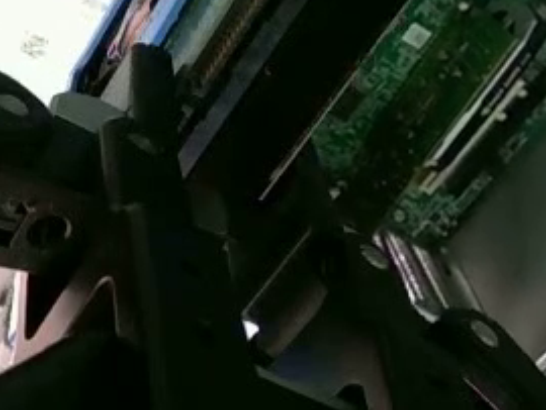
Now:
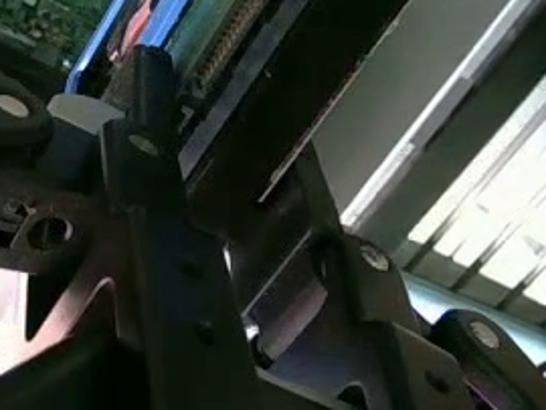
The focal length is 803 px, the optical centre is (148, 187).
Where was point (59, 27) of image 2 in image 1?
hidden
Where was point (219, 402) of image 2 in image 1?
on the gripper
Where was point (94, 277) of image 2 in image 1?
on the gripper
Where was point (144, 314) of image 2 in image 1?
on the gripper
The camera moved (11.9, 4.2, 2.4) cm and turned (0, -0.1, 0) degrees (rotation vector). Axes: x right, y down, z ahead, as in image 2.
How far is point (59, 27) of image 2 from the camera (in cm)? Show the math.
Same point in image 1: hidden, so can't triangulate
Estimated depth ≈ 44.6 cm
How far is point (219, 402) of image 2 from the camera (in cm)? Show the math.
Same point in image 1: it moves with the camera, so can't triangulate
Estimated depth ≈ 7.6 cm
